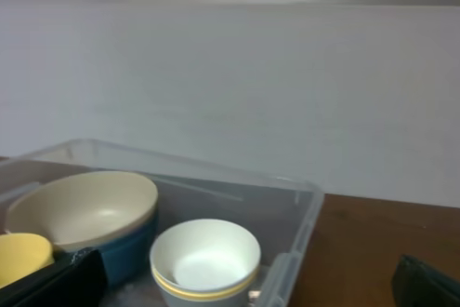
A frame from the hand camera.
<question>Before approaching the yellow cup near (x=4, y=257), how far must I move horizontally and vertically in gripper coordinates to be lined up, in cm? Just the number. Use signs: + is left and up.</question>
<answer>(21.9, -11.7)</answer>
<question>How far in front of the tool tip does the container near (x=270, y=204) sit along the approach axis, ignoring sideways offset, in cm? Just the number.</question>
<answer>24.5</answer>
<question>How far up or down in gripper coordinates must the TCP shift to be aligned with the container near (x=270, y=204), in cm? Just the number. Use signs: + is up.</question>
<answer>-12.4</answer>
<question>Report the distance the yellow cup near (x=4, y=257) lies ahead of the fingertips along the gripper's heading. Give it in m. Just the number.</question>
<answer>0.139</answer>
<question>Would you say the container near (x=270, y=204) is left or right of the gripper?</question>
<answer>right</answer>
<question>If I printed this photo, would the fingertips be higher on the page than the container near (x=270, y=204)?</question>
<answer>no</answer>
